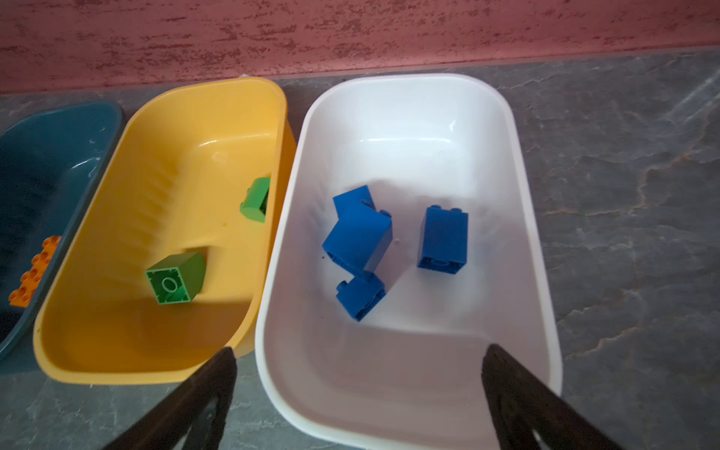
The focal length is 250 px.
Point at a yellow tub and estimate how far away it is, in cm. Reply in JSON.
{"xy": [208, 138], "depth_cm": 29.9}
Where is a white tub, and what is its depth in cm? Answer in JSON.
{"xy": [376, 383], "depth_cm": 18.1}
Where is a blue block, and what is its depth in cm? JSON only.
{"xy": [443, 231], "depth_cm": 19.1}
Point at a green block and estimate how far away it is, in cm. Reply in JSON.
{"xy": [176, 277], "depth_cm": 21.6}
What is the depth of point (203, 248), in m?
0.250
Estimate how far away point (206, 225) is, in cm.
26.0
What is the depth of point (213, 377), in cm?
8.3
